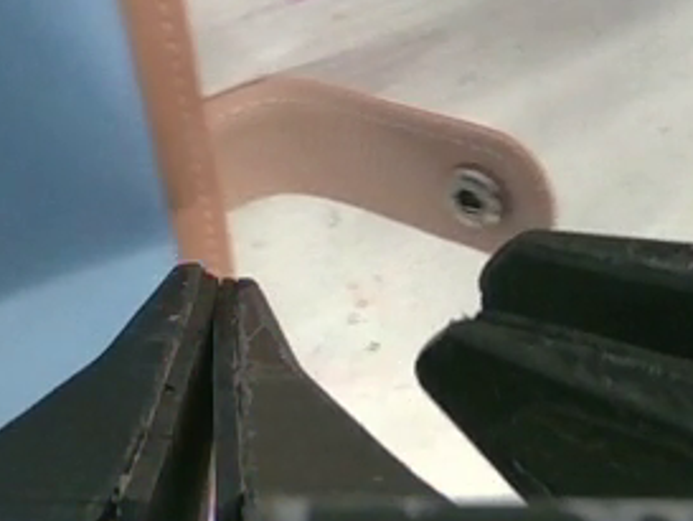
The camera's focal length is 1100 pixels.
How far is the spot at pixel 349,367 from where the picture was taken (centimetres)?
The depth is 22.3 centimetres.
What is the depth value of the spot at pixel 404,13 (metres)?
Its depth is about 0.178 metres.
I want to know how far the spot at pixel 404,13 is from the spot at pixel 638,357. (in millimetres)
They're about 81 millimetres apart.
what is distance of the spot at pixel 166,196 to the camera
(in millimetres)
The spot at pixel 166,196 sits about 167 millimetres away.
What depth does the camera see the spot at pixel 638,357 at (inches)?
Looks like 4.6 inches.
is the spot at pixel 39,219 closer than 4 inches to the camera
nope
